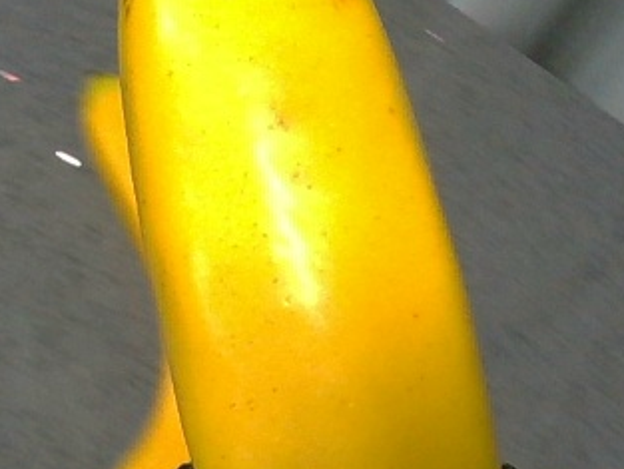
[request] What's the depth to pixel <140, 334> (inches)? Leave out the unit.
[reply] 10.4
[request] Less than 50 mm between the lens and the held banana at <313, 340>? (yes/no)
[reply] no
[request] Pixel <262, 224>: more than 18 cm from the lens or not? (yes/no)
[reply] no
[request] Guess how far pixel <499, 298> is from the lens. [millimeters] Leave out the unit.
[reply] 313
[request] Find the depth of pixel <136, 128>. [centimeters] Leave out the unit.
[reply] 9.4
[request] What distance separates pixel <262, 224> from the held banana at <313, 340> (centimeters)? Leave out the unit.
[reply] 1.3
